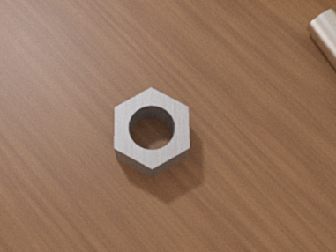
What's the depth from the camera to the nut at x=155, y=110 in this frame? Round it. 12 inches
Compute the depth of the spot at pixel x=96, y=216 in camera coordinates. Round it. 12 inches
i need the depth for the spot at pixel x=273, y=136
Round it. 12 inches
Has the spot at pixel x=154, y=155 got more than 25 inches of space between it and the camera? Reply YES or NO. NO
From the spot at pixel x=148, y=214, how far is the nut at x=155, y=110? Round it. 2 inches
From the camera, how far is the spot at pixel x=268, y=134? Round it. 12 inches
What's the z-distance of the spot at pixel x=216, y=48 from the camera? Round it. 13 inches
